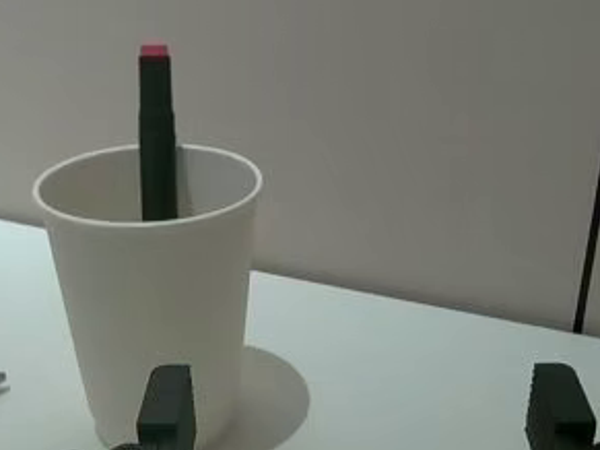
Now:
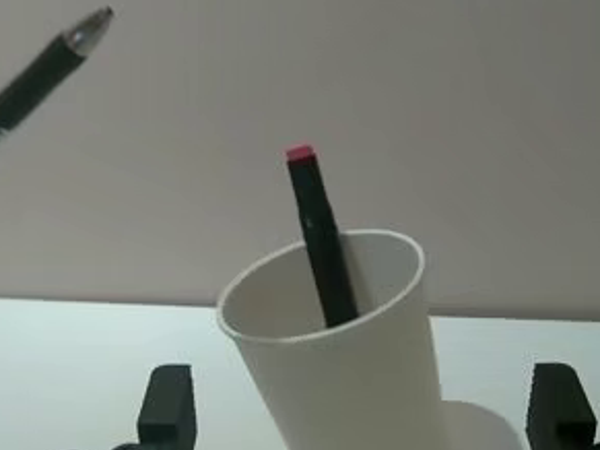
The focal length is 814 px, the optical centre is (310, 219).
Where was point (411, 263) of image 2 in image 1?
[246, 183]
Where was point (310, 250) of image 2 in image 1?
[142, 153]
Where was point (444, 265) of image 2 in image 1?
[261, 215]
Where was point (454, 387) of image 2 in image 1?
[250, 331]
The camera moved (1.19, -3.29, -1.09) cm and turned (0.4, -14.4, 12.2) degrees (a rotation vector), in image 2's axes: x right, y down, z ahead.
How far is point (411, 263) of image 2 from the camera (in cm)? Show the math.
Same point in image 1: (246, 183)
Lens distortion: small
Without the rotation = (246, 183) rotated by (-0.4, 14.4, -12.2) degrees = (445, 181)
Disparity in y = 181 - 263 = -82 px
Pixels from centre = 181 - 219 = -38 px
Depth = (focal length * move down - pixels from centre * move ahead) / disparity = (814 * (-3.29) - (-38) * (-1.09)) / (-82) = (-2678.06 - 41.42) / (-82) = -2719.48 / (-82) = 33.2 cm
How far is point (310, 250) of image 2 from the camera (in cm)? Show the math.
Same point in image 1: (142, 153)
Lens distortion: small
Without the rotation = (142, 153) rotated by (-0.4, 14.4, -12.2) degrees = (338, 175)
Disparity in y = 175 - 250 = -75 px
Pixels from centre = 175 - 219 = -44 px
Depth = (focal length * move down - pixels from centre * move ahead) / disparity = (814 * (-3.29) - (-44) * (-1.09)) / (-75) = (-2678.06 - 47.96) / (-75) = -2726.02 / (-75) = 36.3 cm
